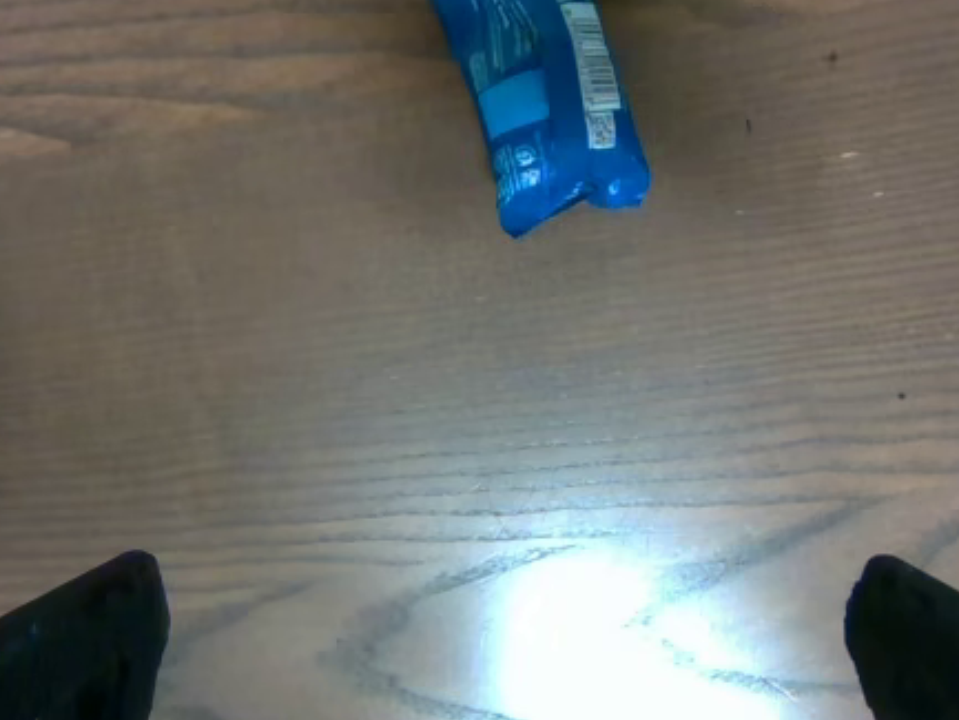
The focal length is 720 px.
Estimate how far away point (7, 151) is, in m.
0.275
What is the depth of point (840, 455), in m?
0.270
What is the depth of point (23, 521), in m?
0.285
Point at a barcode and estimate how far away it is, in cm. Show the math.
Position in the image: (581, 21)
Edge pixels: (579, 2), (605, 110)
Size in the image = sqrt((605 - 579)**2 + (110 - 2)**2) = 111 px
Physical size ~ 3.6 cm
Distance = focal length * physical size / size in the image = 720 * 3.6 / 111 = 23.4 cm
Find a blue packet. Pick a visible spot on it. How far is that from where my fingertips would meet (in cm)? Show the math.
Where the fingertips would meet: at (494, 596), depth ~ 9.5 cm
Blue packet: at (519, 12), depth ~ 23.3 cm
Ahead = object depth - fingertip depth = 23.3 - 9.5 = 13.8 cm
Right of the fingertips ~ 0.7 cm
Down from the fingertips ~ -14.1 cm
Distance = sqrt(ahead**2 + right**2 + down**2) = sqrt(13.8**2 + 0.7**2 + (-14.1)**2) = 19.7 cm
